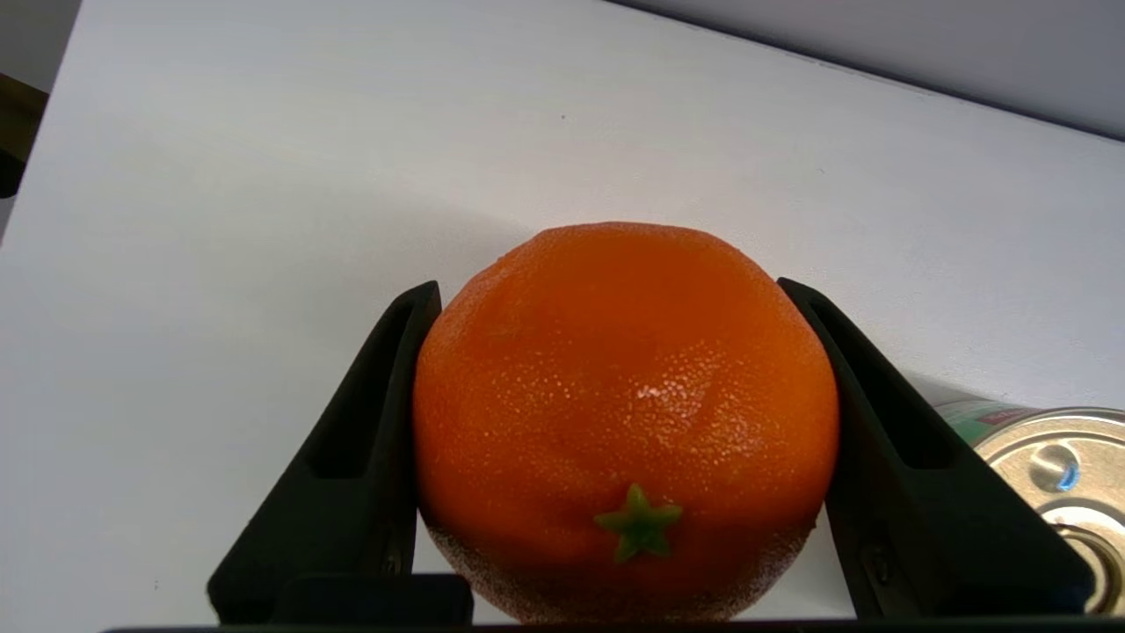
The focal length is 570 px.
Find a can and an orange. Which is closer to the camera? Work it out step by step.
Can: pixel (1052, 449), depth ≈ 11.6 cm
Orange: pixel (627, 423), depth ≈ 7.0 cm
Comparison: 7.0 < 11.6
Closer to the camera: orange
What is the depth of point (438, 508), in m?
0.081
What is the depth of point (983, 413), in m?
0.131
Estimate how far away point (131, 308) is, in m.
0.164
